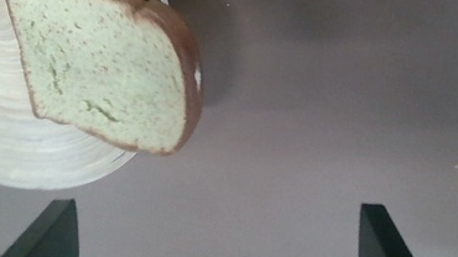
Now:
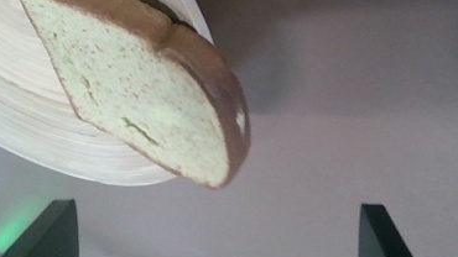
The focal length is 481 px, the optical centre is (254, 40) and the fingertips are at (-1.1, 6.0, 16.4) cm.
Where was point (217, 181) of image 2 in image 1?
[172, 143]
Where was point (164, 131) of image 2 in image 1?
[127, 101]
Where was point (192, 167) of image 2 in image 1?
[149, 135]
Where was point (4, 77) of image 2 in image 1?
out of view
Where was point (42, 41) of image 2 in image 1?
[16, 35]
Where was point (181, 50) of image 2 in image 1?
[155, 10]
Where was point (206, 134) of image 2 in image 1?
[168, 91]
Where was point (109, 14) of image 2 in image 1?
out of view
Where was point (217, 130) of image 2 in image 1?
[178, 83]
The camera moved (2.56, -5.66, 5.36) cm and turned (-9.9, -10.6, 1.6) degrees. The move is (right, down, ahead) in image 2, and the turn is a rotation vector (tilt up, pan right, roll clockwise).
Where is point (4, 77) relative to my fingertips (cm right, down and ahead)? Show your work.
Same point in image 1: out of view, so can't triangulate
Depth by eye ≈ 35.8 cm
Right of the camera ≈ -18.8 cm
Down from the camera ≈ 2.8 cm
From the fingertips = (right, down, depth) − fingertips = (-18.8, 2.8, 35.8) − (-1.1, 6.0, 16.4) = (-17.7, -3.2, 19.4) cm
Between the fingers? no
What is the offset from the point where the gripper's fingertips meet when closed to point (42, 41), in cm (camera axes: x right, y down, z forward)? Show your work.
Same point in image 1: (16, 35)
Lens distortion: small
With the camera's turn undone = (16, 35) rotated by (9.9, 10.6, -1.6) degrees = (115, -41)
Disparity in y = -41 − 41 = -82 px
Pixels from centre = -41 − 40 = -81 px
Depth = (focal length × move down − pixels from centre × move ahead) / disparity = (481 × (-5.66) − (-81) × 5.36) / (-82) = (-2722.46 − (-434.16)) / (-82) = -2288.3 / (-82) = 27.9 cm
Right of the camera = (x − centre x) × depth / focal length = (42 − 254) × 27.9 / 481 = -12.3 cm
Down from the camera = (y − centre y) × depth / focal length = (41 − 40) × 27.9 / 481 = 0.1 cm
From the fingertips = (right, down, depth) − fingertips = (-12.3, 0.1, 27.9) − (-1.1, 6.0, 16.4) = (-11.2, -5.9, 11.5) cm
Between the fingers? no
